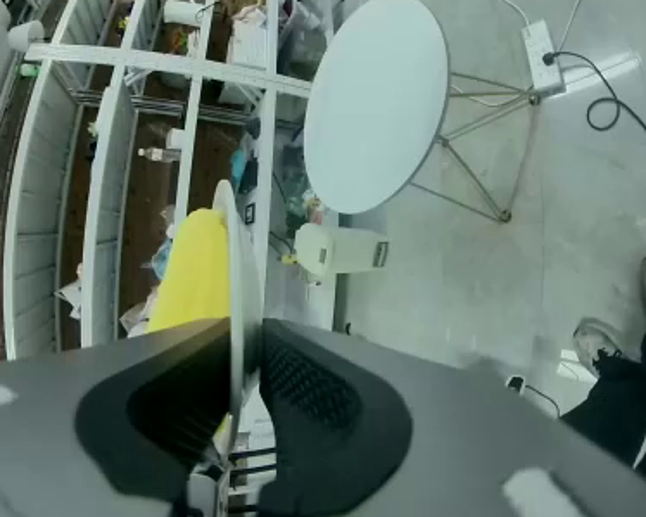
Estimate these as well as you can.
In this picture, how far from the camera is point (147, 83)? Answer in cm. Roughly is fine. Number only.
131
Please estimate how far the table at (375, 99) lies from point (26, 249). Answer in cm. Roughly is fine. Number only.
167
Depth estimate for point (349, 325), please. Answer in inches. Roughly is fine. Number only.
62
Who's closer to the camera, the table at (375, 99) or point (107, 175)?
table at (375, 99)
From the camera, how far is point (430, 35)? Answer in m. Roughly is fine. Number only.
0.32
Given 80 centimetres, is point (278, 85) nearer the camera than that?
no
